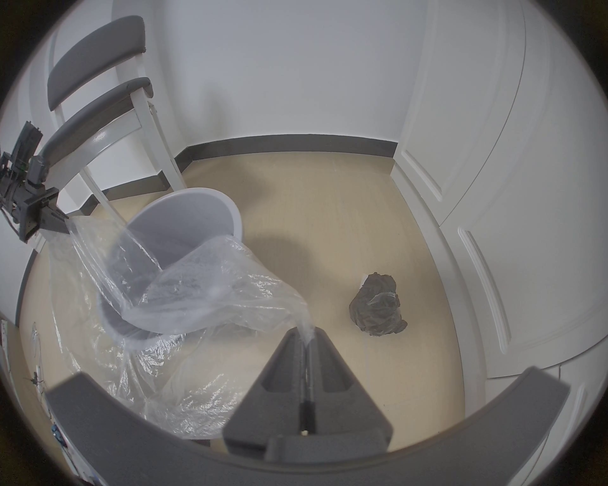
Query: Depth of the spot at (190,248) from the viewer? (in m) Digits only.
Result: 0.26
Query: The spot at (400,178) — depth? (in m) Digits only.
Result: 0.59
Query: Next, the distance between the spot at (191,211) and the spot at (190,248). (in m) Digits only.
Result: 0.07
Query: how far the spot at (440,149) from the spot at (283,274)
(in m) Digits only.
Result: 0.55
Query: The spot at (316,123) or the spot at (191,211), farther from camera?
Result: spot at (316,123)
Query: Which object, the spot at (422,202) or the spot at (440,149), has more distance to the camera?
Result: spot at (422,202)
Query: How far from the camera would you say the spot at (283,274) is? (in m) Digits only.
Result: 0.40
